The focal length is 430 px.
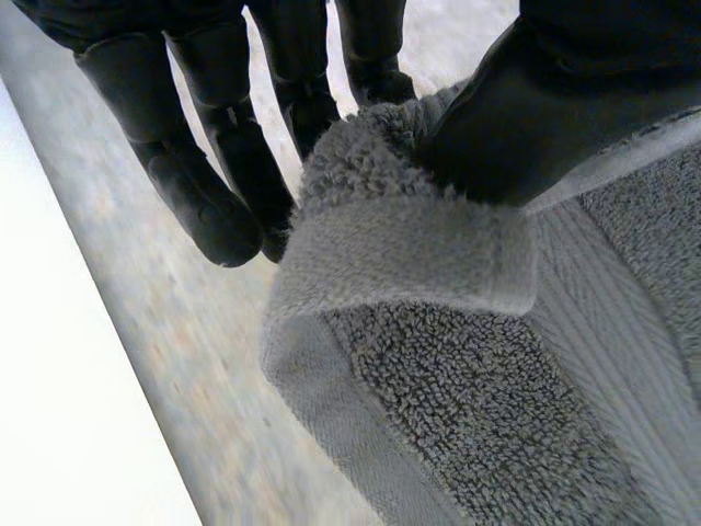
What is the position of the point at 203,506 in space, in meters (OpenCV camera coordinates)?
(-0.180, 0.292, 0.518)

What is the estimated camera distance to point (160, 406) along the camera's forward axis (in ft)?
1.89

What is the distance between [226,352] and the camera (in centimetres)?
57.5

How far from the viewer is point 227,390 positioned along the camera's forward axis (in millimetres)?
556

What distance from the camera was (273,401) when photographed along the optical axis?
538 mm

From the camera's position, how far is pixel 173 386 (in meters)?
0.58

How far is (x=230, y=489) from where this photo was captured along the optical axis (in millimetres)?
517

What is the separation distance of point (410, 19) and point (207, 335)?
0.58 meters

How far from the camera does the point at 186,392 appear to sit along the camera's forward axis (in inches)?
22.41

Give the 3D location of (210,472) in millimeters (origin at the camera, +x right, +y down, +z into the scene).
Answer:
(-174, 255, 529)

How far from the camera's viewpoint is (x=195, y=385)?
56.9 cm

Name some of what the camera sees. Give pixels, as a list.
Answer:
- towel (461, 361)

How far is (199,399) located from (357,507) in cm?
24.1
